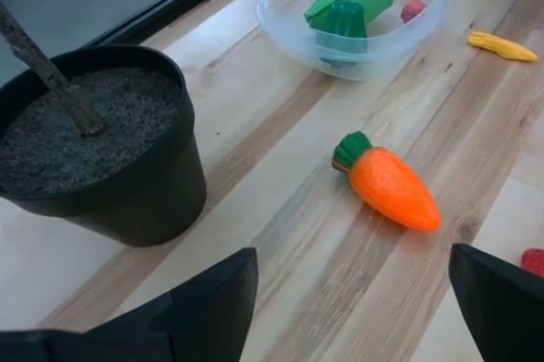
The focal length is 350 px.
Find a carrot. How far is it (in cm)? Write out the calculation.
Location: (391, 188)
Endpoints: (338, 144), (439, 225)
Size in the image = sqrt((439 - 338)^2 + (225 - 144)^2) = 129 px
True size: about 9.2 cm
Distance from the camera = focal length * true size / size in the image = 350 * 9.2 / 129 = 25.0 cm
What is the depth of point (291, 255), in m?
0.253
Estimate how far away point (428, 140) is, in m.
0.301
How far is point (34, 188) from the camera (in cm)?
19.2
